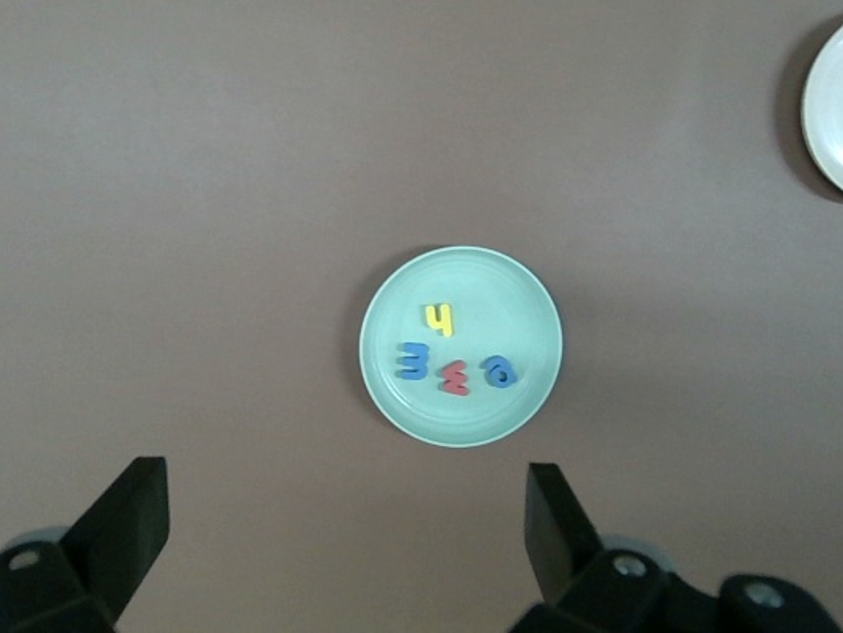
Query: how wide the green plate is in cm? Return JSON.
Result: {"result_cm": 19.8}
